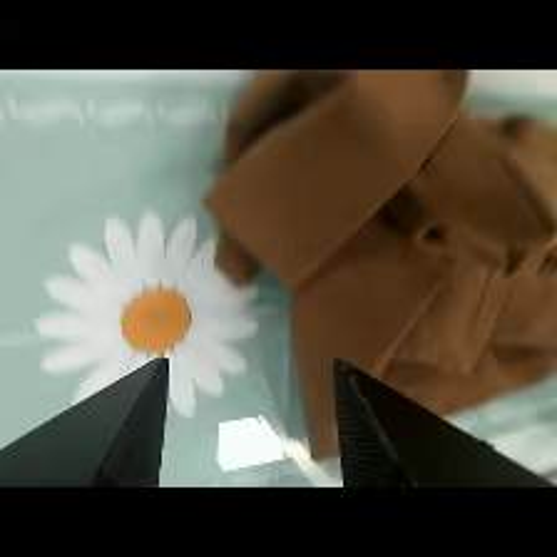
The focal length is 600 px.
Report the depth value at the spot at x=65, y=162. ~28.9 cm
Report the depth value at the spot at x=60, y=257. ~29.1 cm
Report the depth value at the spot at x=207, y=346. ~33.3 cm
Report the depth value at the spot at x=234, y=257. ~32.3 cm
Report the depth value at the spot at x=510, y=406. ~45.8 cm
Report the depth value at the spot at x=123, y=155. ~30.1 cm
